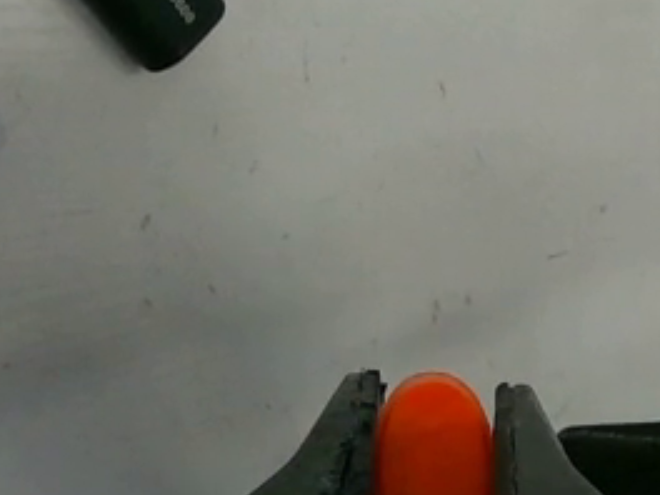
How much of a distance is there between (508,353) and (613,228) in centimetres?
7.3

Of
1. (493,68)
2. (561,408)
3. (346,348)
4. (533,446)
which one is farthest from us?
(561,408)

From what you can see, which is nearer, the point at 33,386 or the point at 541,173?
the point at 33,386

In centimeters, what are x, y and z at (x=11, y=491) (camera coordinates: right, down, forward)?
(-6.3, 4.9, 21.2)

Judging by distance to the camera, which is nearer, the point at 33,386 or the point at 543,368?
the point at 33,386

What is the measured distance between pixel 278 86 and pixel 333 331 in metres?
0.07

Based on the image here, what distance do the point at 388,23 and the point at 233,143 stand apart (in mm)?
60

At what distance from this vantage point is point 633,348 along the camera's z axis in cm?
37.5

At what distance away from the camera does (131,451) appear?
230 millimetres

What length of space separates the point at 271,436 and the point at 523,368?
0.11 metres

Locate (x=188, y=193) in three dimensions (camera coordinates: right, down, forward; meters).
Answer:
(-0.031, -0.012, 0.231)

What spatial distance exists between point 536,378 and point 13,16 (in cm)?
20.5

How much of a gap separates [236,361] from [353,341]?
0.04 m

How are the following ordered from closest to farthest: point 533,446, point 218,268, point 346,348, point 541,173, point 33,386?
point 533,446 < point 33,386 < point 218,268 < point 346,348 < point 541,173

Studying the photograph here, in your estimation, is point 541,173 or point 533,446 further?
point 541,173

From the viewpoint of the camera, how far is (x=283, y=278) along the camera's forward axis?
0.830ft

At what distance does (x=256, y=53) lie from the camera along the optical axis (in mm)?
239

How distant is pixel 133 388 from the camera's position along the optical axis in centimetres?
22.9

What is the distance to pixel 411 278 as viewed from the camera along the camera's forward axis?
28.4cm

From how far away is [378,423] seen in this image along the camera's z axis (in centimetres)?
12.7

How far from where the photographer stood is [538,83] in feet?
1.03

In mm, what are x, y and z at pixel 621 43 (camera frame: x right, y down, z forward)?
(106, -75, 344)

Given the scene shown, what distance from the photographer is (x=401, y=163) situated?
27.6 cm
